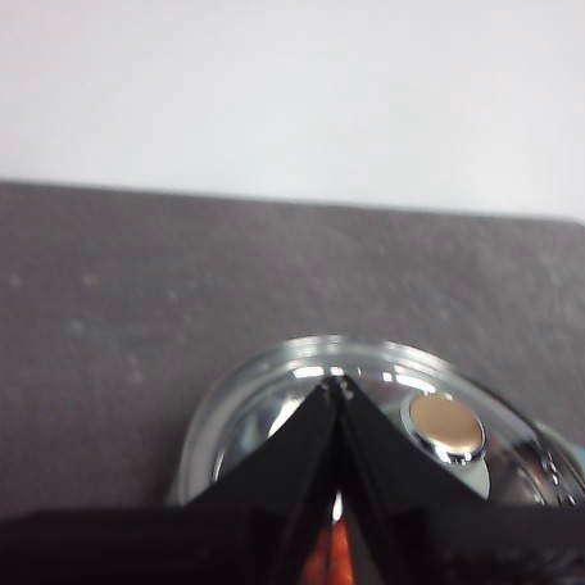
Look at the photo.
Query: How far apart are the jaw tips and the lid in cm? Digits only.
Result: 29.0
